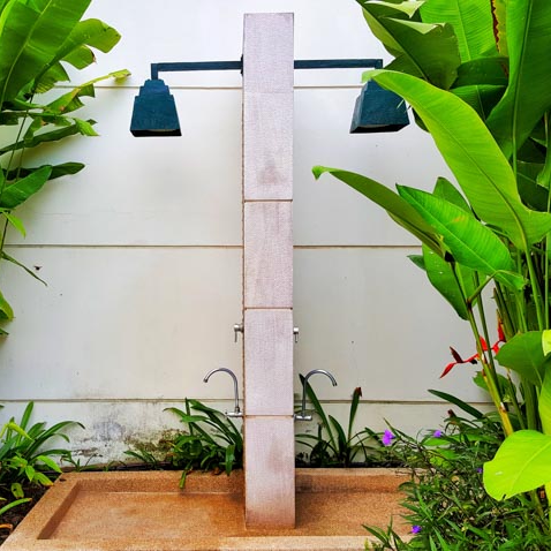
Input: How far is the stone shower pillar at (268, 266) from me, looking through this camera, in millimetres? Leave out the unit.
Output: 3300
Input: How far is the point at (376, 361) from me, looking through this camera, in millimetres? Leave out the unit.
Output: 4217
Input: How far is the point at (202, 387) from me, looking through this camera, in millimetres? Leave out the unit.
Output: 4211
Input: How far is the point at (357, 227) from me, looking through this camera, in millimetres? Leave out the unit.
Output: 4214
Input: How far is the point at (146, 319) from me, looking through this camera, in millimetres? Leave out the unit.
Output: 4234
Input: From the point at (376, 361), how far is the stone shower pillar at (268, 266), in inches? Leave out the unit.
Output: 51.6
